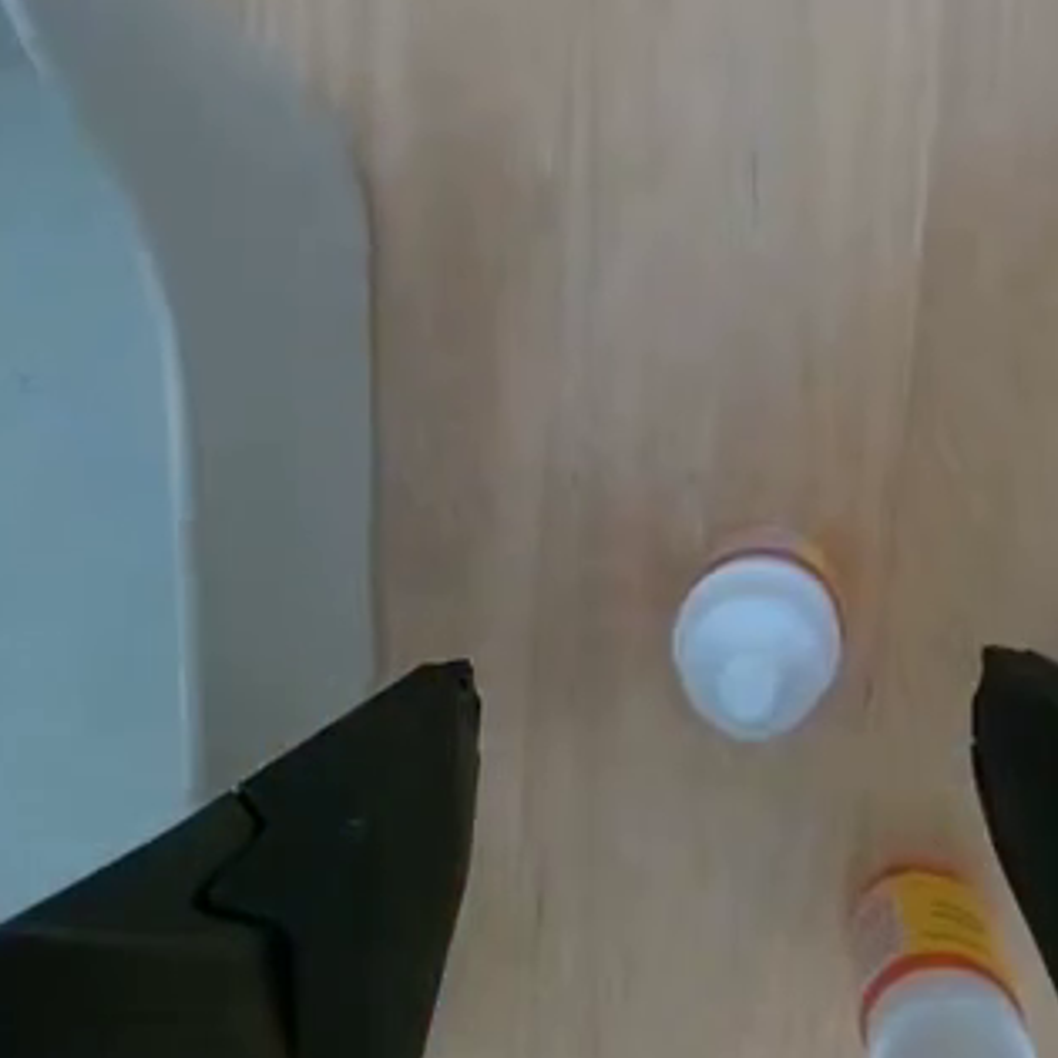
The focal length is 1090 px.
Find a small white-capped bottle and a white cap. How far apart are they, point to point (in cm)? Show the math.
Small white-capped bottle: at (938, 1002), depth ≈ 12.0 cm
White cap: at (777, 676), depth ≈ 11.8 cm
Gap in the image plane ≈ 4.1 cm
Depth gap = 12.0 − 11.8 = 0.2 cm
Total distance = √(gap in the image plane² + depth gap²) = √(4.1² + 0.2²) = 4.1 cm
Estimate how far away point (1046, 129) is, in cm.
13.2
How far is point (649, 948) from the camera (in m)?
0.15
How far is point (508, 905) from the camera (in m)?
0.15
